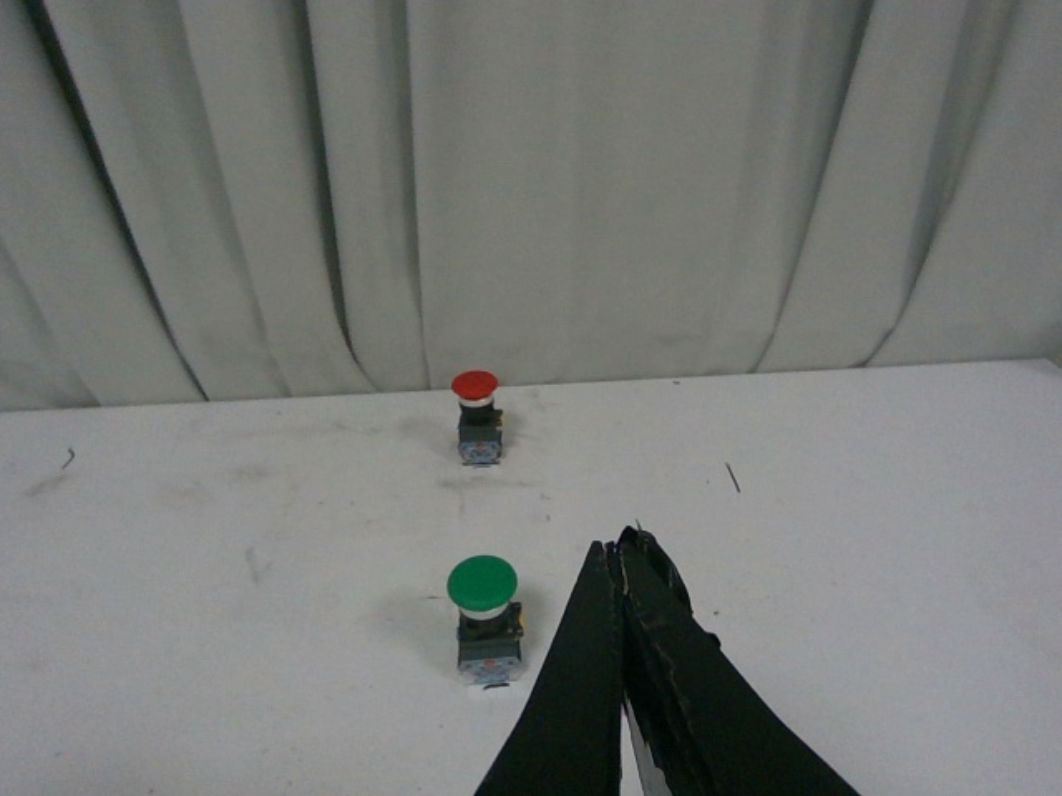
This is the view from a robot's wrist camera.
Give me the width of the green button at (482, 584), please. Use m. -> 0.039m.
